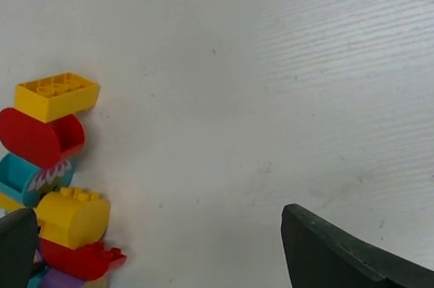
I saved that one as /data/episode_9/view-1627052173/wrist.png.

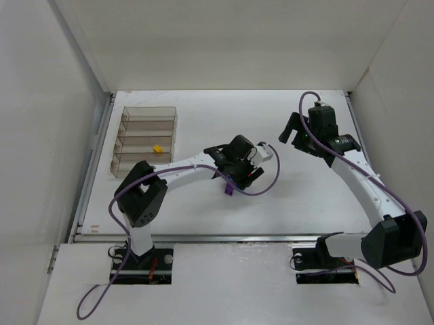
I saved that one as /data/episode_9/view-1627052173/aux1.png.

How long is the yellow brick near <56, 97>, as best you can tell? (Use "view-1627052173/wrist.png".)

7.0 cm

